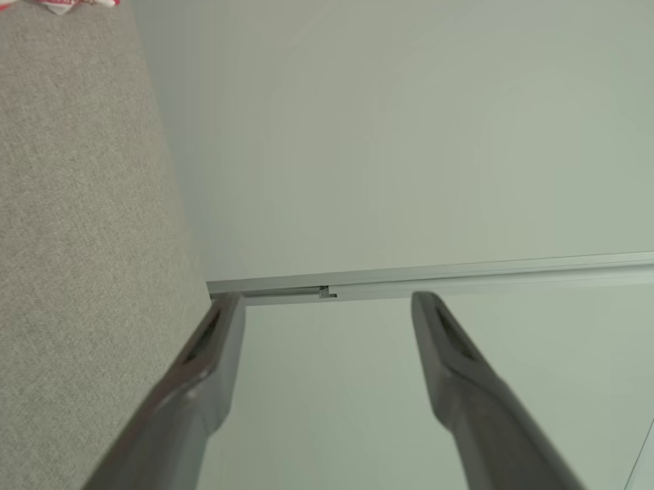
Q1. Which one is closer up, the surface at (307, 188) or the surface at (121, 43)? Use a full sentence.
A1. Comparing the surface at (307, 188) with the surface at (121, 43), the nearer to the camera is the surface at (121, 43).

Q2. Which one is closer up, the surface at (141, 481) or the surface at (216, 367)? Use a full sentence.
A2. Comparing the surface at (141, 481) with the surface at (216, 367), the nearer to the camera is the surface at (141, 481).

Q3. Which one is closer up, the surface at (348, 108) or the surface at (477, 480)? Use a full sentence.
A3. Comparing the surface at (348, 108) with the surface at (477, 480), the nearer to the camera is the surface at (477, 480).

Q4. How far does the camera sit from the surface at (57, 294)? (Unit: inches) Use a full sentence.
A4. The estimated depth of the surface at (57, 294) from the camera is 8 inches.

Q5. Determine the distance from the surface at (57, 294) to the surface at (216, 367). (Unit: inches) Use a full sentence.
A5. The straight-line distance between the surface at (57, 294) and the surface at (216, 367) is 6 inches.

